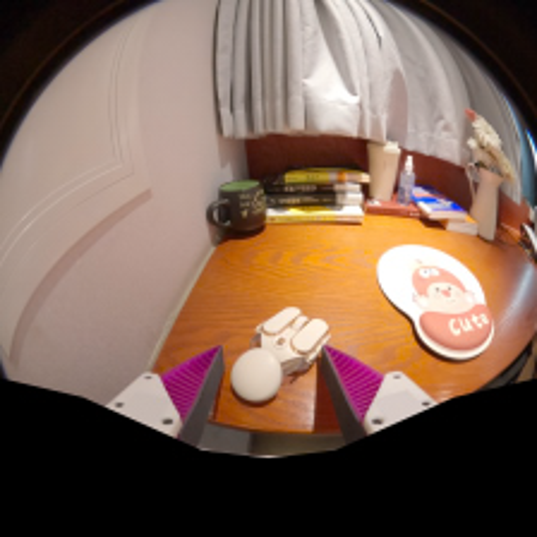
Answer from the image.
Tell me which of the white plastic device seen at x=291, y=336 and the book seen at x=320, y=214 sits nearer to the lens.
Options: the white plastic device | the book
the white plastic device

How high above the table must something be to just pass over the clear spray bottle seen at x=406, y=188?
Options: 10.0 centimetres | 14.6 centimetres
14.6 centimetres

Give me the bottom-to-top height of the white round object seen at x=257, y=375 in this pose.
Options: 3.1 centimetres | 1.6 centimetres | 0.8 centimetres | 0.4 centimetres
3.1 centimetres

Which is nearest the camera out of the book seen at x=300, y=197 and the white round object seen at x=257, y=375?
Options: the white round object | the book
the white round object

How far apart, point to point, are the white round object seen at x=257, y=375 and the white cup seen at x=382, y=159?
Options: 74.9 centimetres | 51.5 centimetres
51.5 centimetres

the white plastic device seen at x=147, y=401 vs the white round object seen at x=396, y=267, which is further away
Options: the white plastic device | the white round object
the white round object

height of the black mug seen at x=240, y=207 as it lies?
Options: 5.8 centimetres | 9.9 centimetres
9.9 centimetres

